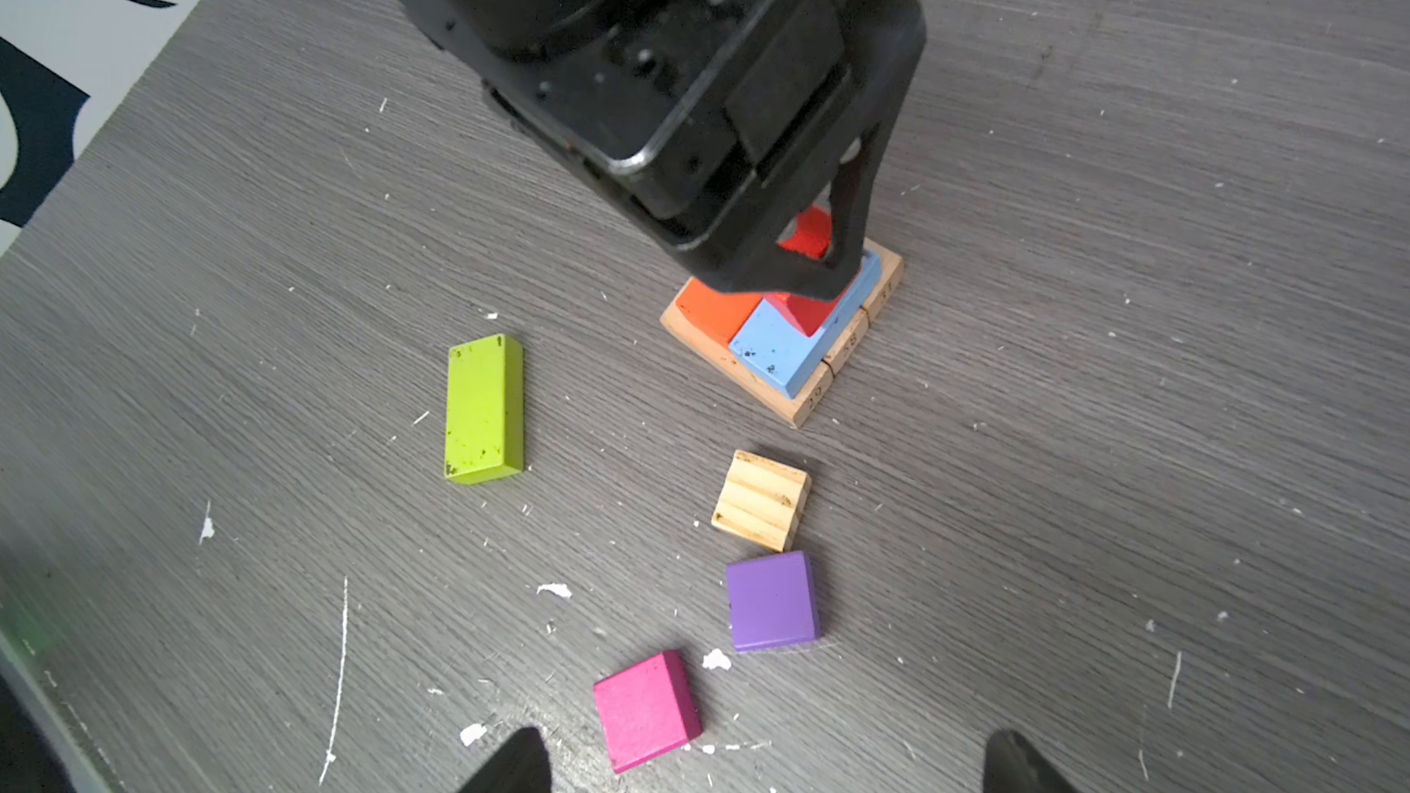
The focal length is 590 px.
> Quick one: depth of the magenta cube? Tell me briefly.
20.9 cm from the camera.
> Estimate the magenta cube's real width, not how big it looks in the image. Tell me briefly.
It measures about 3.3 cm.
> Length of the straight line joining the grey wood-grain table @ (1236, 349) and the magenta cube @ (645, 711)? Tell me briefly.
About 24.3 cm.
